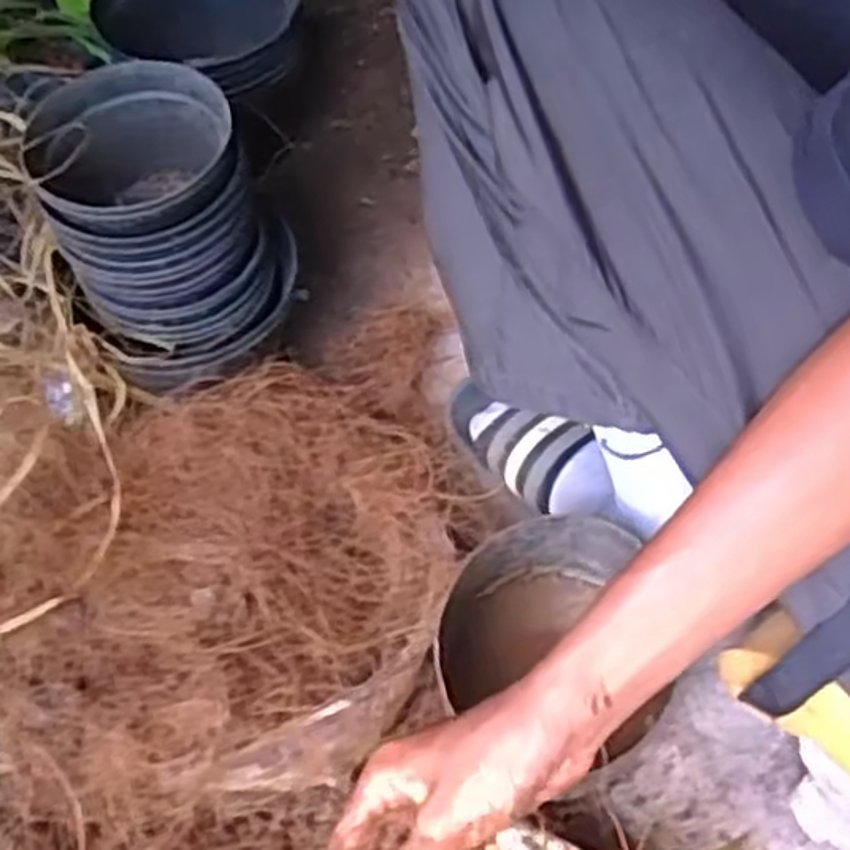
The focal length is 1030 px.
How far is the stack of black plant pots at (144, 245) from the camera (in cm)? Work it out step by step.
Edges: (87, 72), (233, 371)
Actual size ≈ 23.2 cm
Apparent size = sqrt((233 - 87)^2 + (371 - 72)^2) = 333 px
Depth = focal length * actual size / apparent size = 1030 * 23.2 / 333 = 71.8 cm
